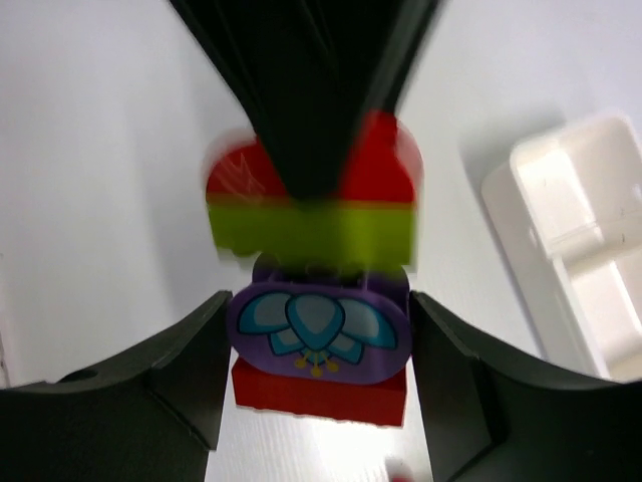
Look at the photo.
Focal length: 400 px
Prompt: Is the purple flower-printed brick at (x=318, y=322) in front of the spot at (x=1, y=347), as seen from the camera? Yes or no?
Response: Yes.

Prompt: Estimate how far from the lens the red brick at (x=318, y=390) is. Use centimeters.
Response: 13.3 centimeters.

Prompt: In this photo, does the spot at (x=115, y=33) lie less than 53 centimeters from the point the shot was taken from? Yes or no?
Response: Yes.

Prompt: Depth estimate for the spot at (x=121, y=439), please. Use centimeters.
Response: 6.5 centimeters.

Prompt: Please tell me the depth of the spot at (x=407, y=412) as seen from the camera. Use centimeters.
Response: 29.5 centimeters.

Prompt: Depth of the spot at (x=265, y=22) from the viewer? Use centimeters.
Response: 8.1 centimeters.

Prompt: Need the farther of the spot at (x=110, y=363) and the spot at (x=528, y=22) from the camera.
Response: The spot at (x=528, y=22).

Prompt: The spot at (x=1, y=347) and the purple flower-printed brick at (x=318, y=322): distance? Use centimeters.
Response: 26.9 centimeters.

